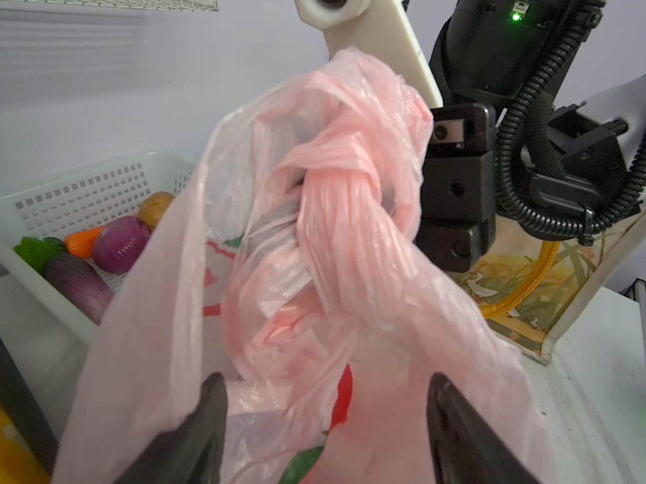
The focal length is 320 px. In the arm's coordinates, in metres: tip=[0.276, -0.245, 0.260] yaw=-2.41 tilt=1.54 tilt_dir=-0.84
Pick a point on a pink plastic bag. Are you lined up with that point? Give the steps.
Pink plastic bag: pixel (306, 182)
Spot straight below the gripper: below the image
Offset right in the image ~ -0.013 m
Offset up in the image ~ 0.025 m
Image right, in the arm's axes = (cos(yaw), sin(yaw)) = (cos(-2.41), sin(-2.41)) = (-0.744, -0.668)
Image up, in the arm's axes = (-sin(yaw), cos(yaw)) = (0.668, -0.744)
Move = offset right * image right + offset up * image up = -0.013 * (-0.744, -0.668) + 0.025 * (0.668, -0.744) = (0.026, -0.010) m
New position = tip + move = (0.276, -0.245) + (0.026, -0.010) = (0.302, -0.255) m
Length of the move = sqrt(0.026**2 + (-0.010)**2) = 0.028 m
Lined up (within 0.02 m)? 0.028 >= 0.02, so no
